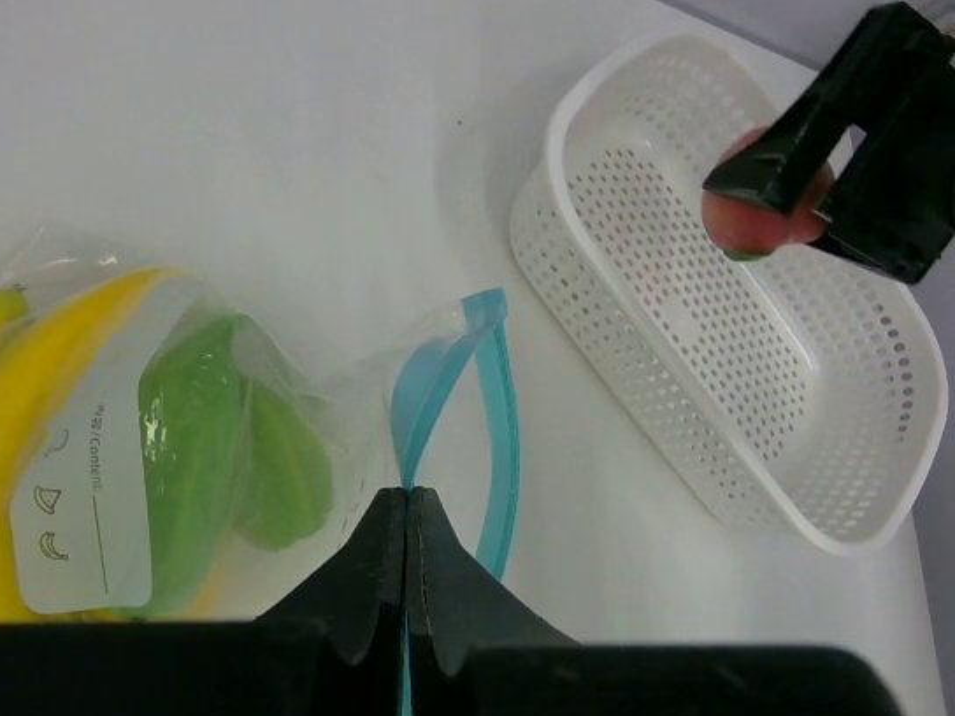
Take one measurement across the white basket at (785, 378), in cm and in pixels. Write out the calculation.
Actual size: about 35.2 cm
Edges: (574, 89), (896, 525)
Size in pixels = sqrt((896 - 574)^2 + (525 - 89)^2) = 542 px
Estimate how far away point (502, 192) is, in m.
0.477
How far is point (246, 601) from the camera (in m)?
0.349
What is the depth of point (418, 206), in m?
0.445
